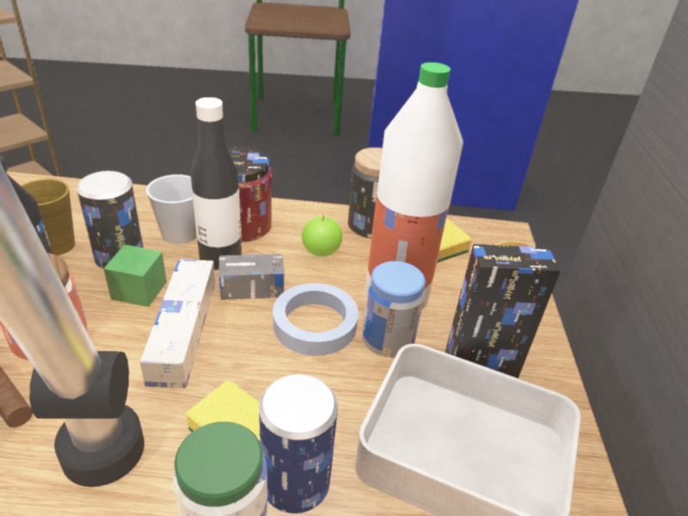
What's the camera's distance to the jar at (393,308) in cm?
62.6
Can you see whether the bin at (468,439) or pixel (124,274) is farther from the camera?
pixel (124,274)
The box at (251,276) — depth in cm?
72.2
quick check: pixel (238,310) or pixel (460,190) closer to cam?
pixel (238,310)
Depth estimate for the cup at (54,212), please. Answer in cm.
74.3
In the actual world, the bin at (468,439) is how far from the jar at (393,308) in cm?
15.8
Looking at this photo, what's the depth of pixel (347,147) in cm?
252.8
